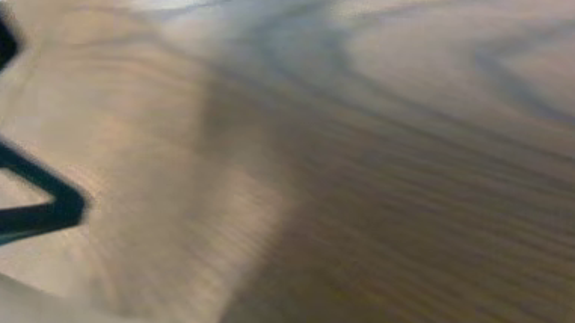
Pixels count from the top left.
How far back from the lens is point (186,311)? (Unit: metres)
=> Around 0.330 m.
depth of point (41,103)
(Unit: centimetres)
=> The depth is 67.6 cm.
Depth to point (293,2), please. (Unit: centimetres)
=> I'd estimate 38.4 cm.
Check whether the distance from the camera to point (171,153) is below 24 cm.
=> Nope.
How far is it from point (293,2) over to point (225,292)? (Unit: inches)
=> Somewhere around 8.8 in.
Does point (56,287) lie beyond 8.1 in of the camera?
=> Yep.
